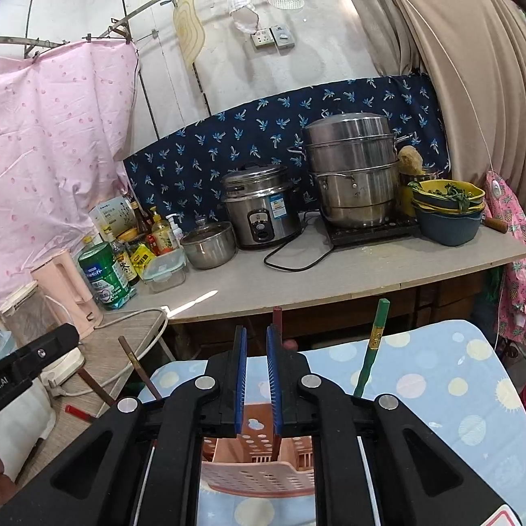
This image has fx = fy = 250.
Query: For this image, determine the depth of the green chopstick. Use m. Roughly is fine.
Result: 0.17 m
Query: How wide must the gripper open to fit around the steel pot at (209, 245), in m? Roughly is fine.
Result: 0.18 m
Query: Which is the far one, the steel pot at (209, 245) or the pink perforated utensil holder?
Result: the steel pot
Query: Quick check: the rice cooker wider than 0.5 m?
Result: nope
